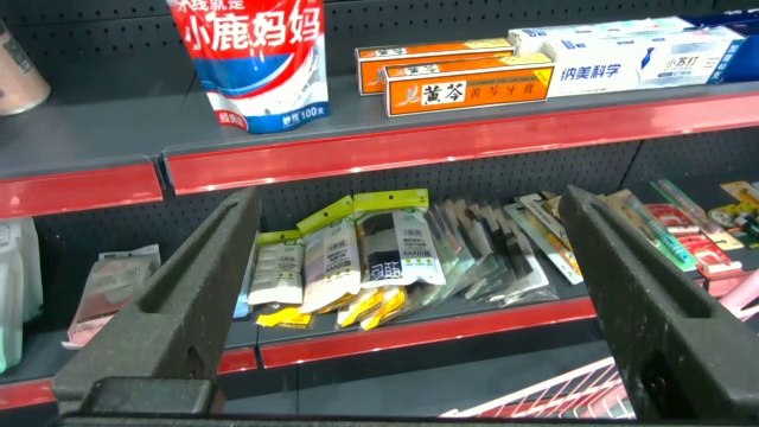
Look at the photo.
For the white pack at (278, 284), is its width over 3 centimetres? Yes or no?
Yes.
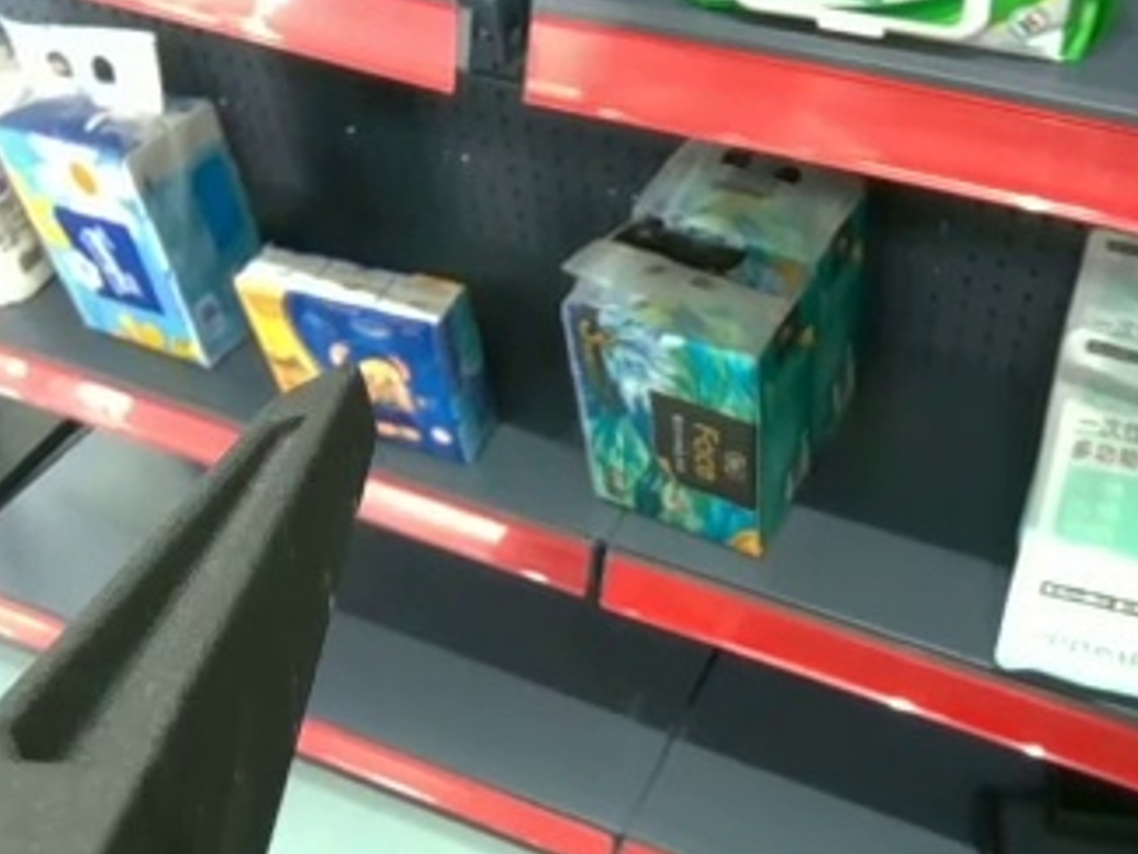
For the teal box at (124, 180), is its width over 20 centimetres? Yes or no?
No.
